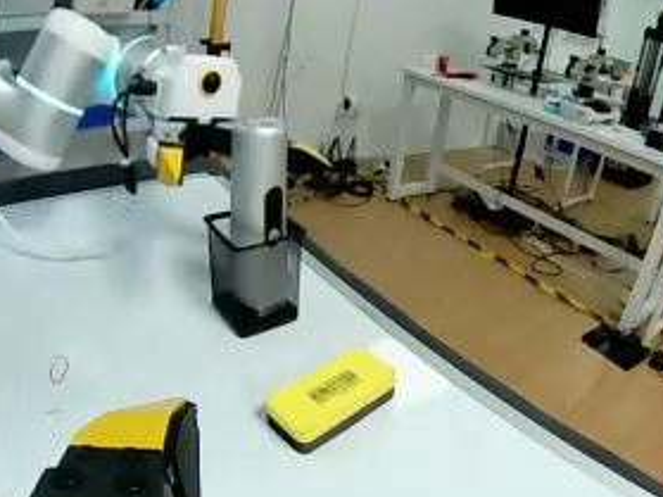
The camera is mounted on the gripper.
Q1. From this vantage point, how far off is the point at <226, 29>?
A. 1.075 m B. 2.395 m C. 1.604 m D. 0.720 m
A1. B.

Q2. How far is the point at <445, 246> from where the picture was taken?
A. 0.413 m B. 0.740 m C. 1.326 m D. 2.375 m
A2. D.

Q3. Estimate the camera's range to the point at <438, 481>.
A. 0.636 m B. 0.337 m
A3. B.

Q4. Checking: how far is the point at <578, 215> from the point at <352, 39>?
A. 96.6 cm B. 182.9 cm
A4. B.

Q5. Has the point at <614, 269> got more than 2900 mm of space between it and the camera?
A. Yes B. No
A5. B.

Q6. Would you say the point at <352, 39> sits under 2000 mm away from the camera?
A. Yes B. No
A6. B.

